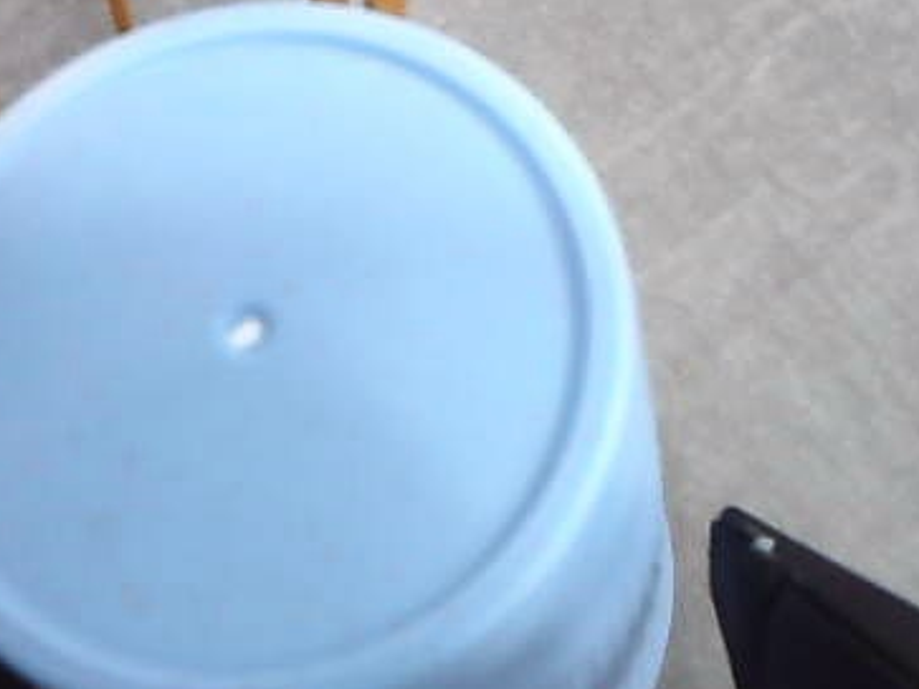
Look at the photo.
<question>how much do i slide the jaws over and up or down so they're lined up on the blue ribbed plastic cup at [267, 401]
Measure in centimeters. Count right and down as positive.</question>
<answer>(-0.8, -3.8)</answer>
